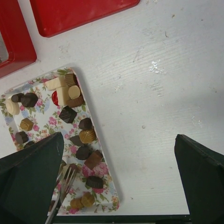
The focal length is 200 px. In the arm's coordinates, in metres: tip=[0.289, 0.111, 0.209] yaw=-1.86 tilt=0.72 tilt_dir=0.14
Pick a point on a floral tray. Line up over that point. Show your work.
Floral tray: pixel (106, 186)
Where the gripper would land: (162, 96)
Gap right in the image ≈ -0.103 m
Gap up in the image ≈ -0.190 m
Image right, in the arm's axes = (cos(yaw), sin(yaw)) = (cos(-1.86), sin(-1.86)) = (-0.285, -0.958)
Image up, in the arm's axes = (-sin(yaw), cos(yaw)) = (0.958, -0.285)
Move = gap right * image right + gap up * image up = -0.103 * (-0.285, -0.958) + (-0.190) * (0.958, -0.285) = (-0.153, 0.153) m
New position = tip + move = (0.289, 0.111) + (-0.153, 0.153) = (0.136, 0.264) m
Distance to move = sqrt((-0.153)^2 + 0.153^2) = 0.216 m
Lined up already (within 0.02 m)? 0.216 >= 0.02, so no
